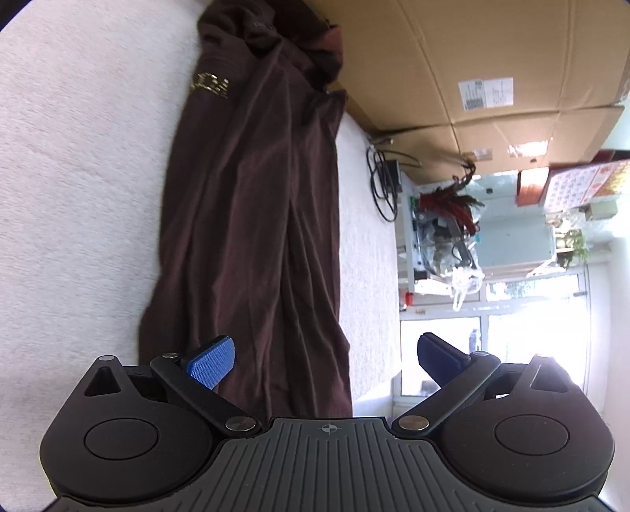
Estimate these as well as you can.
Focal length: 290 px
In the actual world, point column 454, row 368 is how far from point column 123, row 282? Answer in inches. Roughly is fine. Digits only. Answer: 7
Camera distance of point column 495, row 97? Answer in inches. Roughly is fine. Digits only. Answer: 14
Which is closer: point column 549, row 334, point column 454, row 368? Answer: point column 454, row 368
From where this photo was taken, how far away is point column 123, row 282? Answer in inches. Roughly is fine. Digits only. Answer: 6
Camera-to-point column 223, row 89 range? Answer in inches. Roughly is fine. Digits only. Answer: 8
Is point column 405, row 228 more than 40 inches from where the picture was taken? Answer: No
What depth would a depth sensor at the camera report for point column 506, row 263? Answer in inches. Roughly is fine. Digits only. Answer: 44
